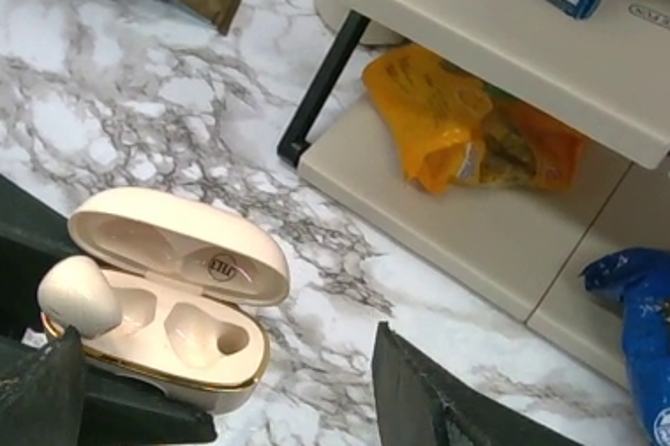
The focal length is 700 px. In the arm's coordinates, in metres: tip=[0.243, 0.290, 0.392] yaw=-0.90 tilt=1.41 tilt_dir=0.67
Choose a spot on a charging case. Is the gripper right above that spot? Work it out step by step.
Charging case: pixel (189, 260)
Spot straight below the gripper: (228, 368)
Gap right in the picture: about -0.010 m
Gap up in the picture: about 0.024 m
Picture right, in the arm's axes = (cos(yaw), sin(yaw)) = (cos(-0.90), sin(-0.90)) = (0.622, -0.783)
Picture up, in the arm's axes = (-sin(yaw), cos(yaw)) = (0.783, 0.622)
Move = gap right * picture right + gap up * picture up = -0.010 * (0.622, -0.783) + 0.024 * (0.783, 0.622) = (0.013, 0.023) m
New position = tip + move = (0.243, 0.290) + (0.013, 0.023) = (0.256, 0.313) m
Distance to move = sqrt(0.013^2 + 0.023^2) = 0.026 m
Lined up (within 0.02 m)? 0.026 >= 0.02, so no
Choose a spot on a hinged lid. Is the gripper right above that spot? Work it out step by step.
Hinged lid: pixel (141, 230)
Spot straight below the gripper: (228, 368)
Gap right in the picture: about -0.019 m
Gap up in the picture: about 0.027 m
Picture right, in the arm's axes = (cos(yaw), sin(yaw)) = (cos(-0.90), sin(-0.90)) = (0.622, -0.783)
Picture up, in the arm's axes = (-sin(yaw), cos(yaw)) = (0.783, 0.622)
Move = gap right * picture right + gap up * picture up = -0.019 * (0.622, -0.783) + 0.027 * (0.783, 0.622) = (0.009, 0.032) m
New position = tip + move = (0.243, 0.290) + (0.009, 0.032) = (0.252, 0.322) m
Distance to move = sqrt(0.009^2 + 0.032^2) = 0.033 m
Lined up (within 0.02 m)? 0.033 >= 0.02, so no
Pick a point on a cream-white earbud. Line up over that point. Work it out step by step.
Cream-white earbud: pixel (76, 295)
Spot straight below the gripper: (228, 368)
Gap right in the picture: about -0.033 m
Gap up in the picture: about 0.010 m
Picture right, in the arm's axes = (cos(yaw), sin(yaw)) = (cos(-0.90), sin(-0.90)) = (0.622, -0.783)
Picture up, in the arm's axes = (-sin(yaw), cos(yaw)) = (0.783, 0.622)
Move = gap right * picture right + gap up * picture up = -0.033 * (0.622, -0.783) + 0.010 * (0.783, 0.622) = (-0.013, 0.032) m
New position = tip + move = (0.243, 0.290) + (-0.013, 0.032) = (0.230, 0.322) m
Distance to move = sqrt((-0.013)^2 + 0.032^2) = 0.035 m
Already lined up (within 0.02 m)? 0.035 >= 0.02, so no
